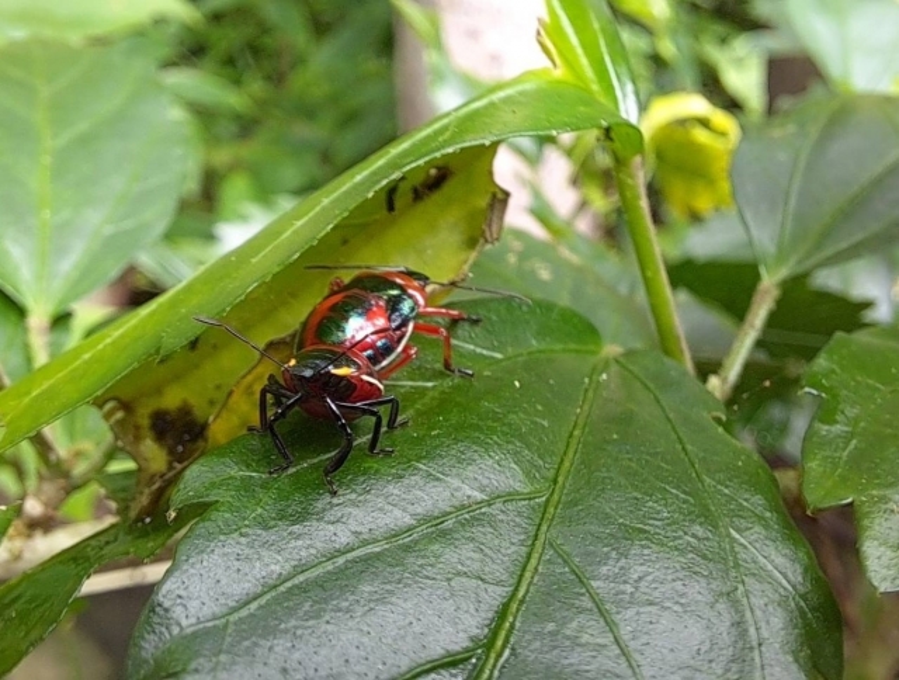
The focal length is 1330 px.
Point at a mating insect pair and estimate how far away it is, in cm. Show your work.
Location: (351, 356)
Opposite edges: (270, 471), (427, 277)
Size in pixels = sqrt((427 - 270)^2 + (471 - 277)^2) = 250 px
Real size ≈ 2.2 cm
Distance = focal length * real size / size in pixels = 1330 * 2.2 / 250 = 11.7 cm
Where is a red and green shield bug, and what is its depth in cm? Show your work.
Location: (320, 398)
Opposite edges: (194, 319), (394, 429)
Size in pixels = sqrt((394 - 194)^2 + (429 - 319)^2) = 228 px
Real size ≈ 1.9 cm
Distance = focal length * real size / size in pixels = 1330 * 1.9 / 228 = 11.1 cm
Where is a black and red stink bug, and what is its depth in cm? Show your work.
Location: (384, 315)
Opposite edges: (311, 312), (521, 298)
Size in pixels = sqrt((521 - 311)^2 + (312 - 298)^2) = 210 px
Real size ≈ 1.9 cm
Distance = focal length * real size / size in pixels = 1330 * 1.9 / 210 = 12.0 cm
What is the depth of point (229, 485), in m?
0.105
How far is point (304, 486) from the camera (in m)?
0.105
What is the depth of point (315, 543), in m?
0.100
